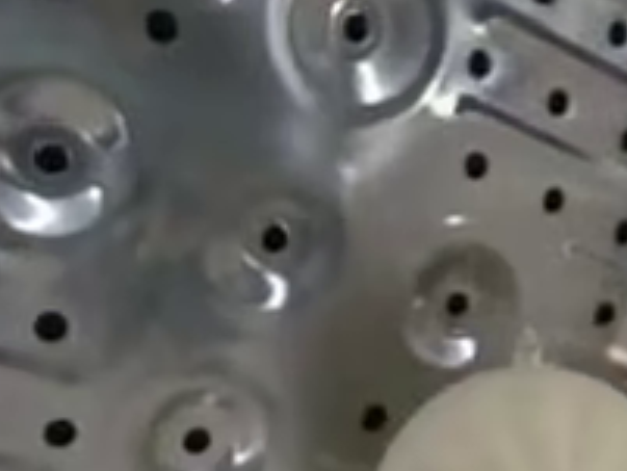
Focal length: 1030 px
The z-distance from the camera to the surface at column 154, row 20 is 23.2 centimeters.
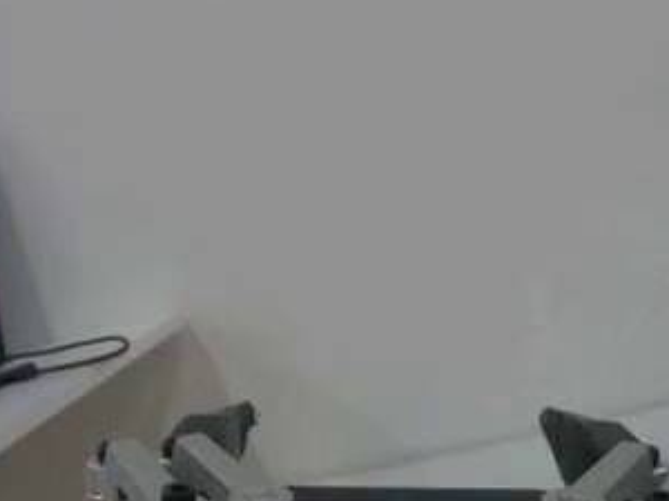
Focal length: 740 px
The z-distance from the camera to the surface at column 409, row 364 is 73.0 centimeters.
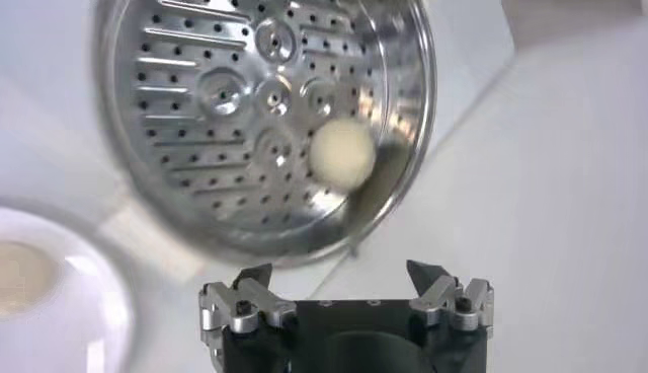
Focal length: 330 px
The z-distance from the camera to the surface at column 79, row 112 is 37.4 centimeters.
